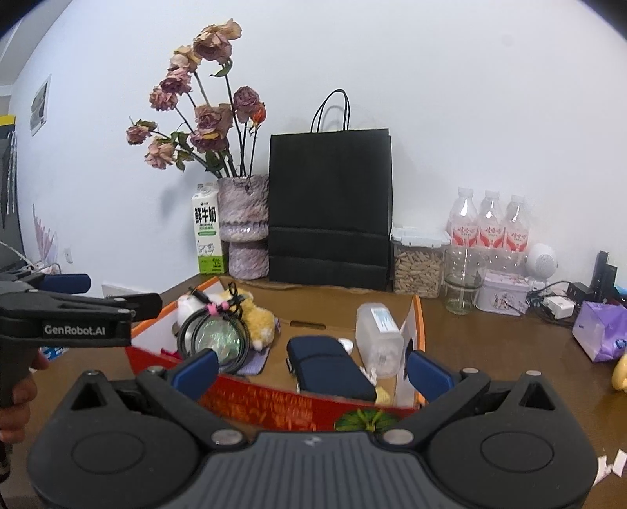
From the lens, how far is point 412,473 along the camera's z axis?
0.044 metres

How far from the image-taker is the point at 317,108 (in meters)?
0.597

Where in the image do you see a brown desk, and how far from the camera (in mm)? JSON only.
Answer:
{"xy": [501, 352], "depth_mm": 367}

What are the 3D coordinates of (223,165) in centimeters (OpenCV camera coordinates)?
(-20.0, -25.8, 58.3)

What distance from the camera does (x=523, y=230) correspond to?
496 millimetres

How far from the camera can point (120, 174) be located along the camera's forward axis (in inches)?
34.40

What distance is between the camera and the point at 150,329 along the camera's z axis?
0.332 m

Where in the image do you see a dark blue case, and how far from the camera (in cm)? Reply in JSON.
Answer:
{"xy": [329, 368], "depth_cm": 29.0}

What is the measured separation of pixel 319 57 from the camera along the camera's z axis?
545mm

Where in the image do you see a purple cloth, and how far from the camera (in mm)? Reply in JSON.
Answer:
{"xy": [254, 362], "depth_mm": 365}

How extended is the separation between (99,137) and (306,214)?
1.042m

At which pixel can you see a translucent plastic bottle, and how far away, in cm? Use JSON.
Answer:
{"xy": [378, 338], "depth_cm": 31.7}

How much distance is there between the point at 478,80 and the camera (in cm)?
45.0

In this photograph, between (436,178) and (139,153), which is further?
(139,153)

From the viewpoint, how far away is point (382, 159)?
489mm

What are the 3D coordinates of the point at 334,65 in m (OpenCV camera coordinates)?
(0.046, -0.509, 0.544)

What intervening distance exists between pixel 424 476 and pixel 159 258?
105.7 centimetres

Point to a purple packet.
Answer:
(599, 331)

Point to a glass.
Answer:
(464, 282)

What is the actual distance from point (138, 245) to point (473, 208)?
3.544ft

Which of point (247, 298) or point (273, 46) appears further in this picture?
point (273, 46)

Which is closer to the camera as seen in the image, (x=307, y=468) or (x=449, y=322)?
(x=307, y=468)

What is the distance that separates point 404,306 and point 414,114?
431 millimetres
